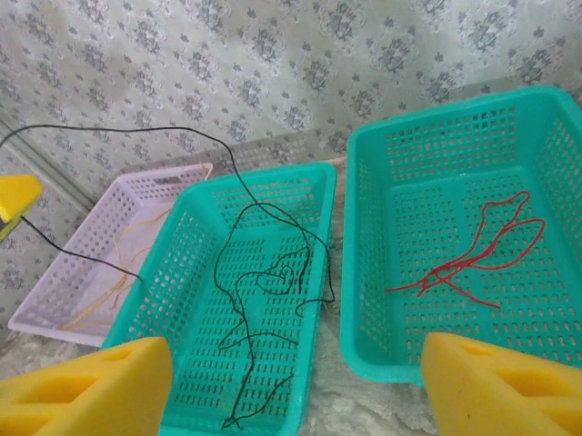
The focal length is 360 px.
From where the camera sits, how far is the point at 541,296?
0.373 metres

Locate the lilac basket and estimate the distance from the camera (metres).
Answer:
(159,183), 0.717 metres

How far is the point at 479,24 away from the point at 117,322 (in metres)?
0.586

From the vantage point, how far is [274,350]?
44.5 centimetres

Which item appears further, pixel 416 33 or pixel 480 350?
pixel 416 33

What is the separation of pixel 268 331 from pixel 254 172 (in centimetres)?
23.0

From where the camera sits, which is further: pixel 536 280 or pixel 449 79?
pixel 449 79

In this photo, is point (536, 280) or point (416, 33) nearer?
point (536, 280)

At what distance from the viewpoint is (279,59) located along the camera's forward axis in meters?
0.529

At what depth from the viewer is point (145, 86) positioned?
609 millimetres

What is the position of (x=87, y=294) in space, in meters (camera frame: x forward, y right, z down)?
(0.649, -0.377, 0.141)

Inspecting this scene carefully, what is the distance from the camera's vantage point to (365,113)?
57.1 centimetres

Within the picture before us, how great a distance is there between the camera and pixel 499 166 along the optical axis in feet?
1.621

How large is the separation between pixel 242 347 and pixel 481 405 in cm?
43.2

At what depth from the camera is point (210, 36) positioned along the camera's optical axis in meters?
0.521

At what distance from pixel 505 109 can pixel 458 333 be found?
288 millimetres

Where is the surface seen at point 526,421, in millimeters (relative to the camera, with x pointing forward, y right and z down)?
(55, 37, 32)

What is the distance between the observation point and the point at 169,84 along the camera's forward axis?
597mm
